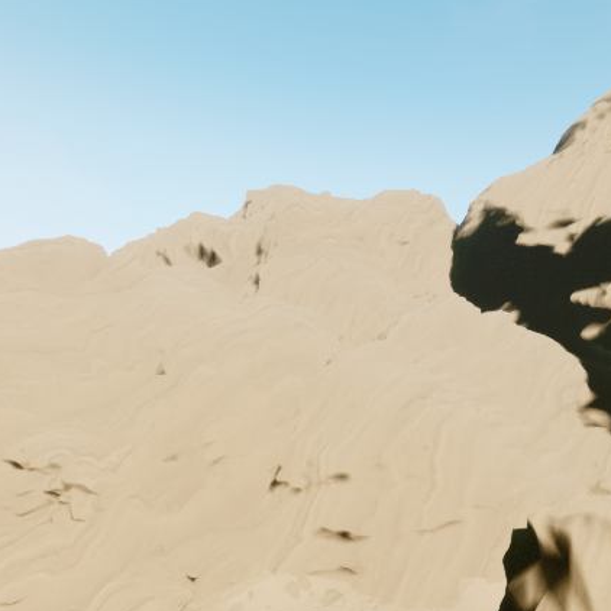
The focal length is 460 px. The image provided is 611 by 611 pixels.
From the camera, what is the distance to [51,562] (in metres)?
20.9

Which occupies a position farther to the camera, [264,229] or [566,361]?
[264,229]

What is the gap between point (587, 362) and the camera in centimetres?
3326

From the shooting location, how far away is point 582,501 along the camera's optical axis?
782cm

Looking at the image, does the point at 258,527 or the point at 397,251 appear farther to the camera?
the point at 397,251

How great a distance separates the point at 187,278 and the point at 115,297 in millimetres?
11496

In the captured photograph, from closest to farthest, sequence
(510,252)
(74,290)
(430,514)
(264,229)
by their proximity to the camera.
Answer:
(430,514)
(74,290)
(510,252)
(264,229)

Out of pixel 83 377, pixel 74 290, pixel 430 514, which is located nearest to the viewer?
pixel 430 514

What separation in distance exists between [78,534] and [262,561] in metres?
8.28

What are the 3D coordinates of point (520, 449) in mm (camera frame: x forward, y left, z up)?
(27466, -12901, -8499)

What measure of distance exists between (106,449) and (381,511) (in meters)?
13.7

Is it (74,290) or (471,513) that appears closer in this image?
(471,513)

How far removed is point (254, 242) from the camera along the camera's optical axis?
47194 mm

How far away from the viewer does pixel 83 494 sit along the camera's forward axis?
22201 mm

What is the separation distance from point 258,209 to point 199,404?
37544mm

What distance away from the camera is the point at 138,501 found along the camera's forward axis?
22520mm

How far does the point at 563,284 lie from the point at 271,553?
100 feet

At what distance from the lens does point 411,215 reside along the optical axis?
1990 inches

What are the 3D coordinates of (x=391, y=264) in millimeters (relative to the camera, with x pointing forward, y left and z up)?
(47420, -9094, 4421)

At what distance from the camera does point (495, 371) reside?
31.6m

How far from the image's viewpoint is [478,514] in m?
24.4

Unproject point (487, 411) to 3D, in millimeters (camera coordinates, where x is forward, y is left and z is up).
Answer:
(28138, -11193, -6416)

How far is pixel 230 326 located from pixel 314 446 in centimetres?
884
